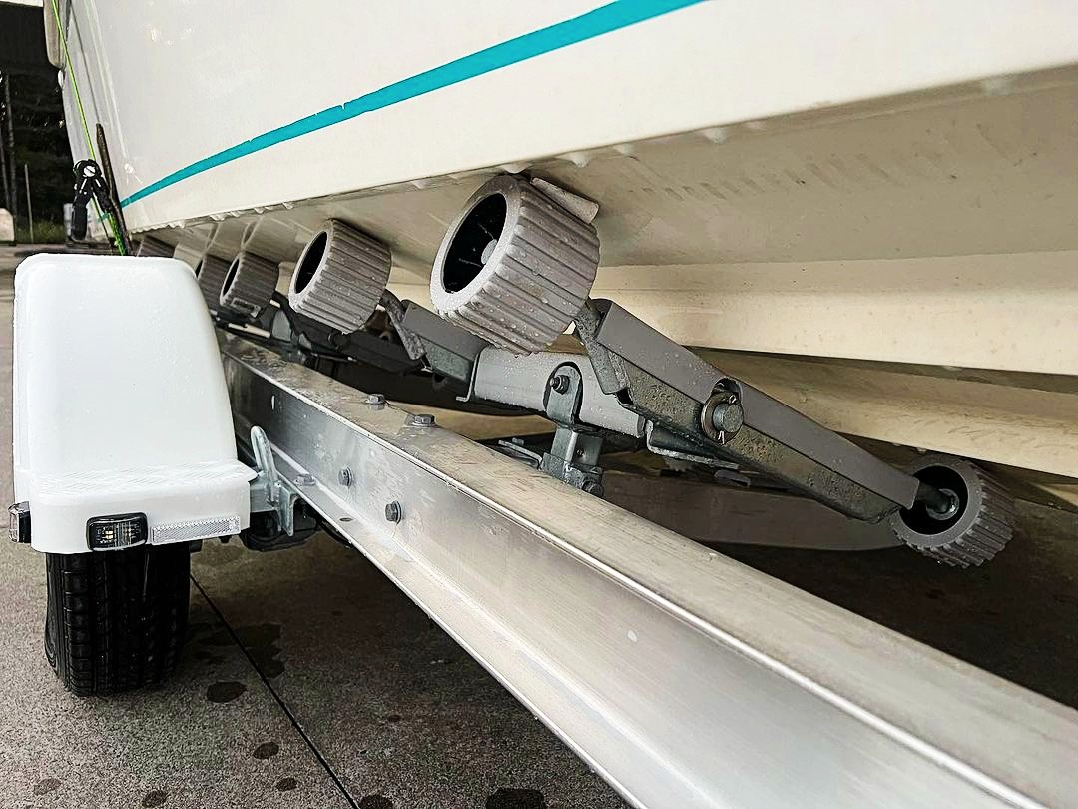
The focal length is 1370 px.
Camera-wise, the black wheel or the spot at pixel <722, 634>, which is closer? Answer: spot at pixel <722, 634>
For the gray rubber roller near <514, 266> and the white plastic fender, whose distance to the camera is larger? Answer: white plastic fender
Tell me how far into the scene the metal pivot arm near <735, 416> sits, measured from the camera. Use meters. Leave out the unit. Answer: 1.19
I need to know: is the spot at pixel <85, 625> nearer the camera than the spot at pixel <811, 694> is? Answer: no
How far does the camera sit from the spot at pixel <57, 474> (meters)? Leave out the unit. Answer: 1.32
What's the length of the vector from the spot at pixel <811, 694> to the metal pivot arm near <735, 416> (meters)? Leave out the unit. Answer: 0.41
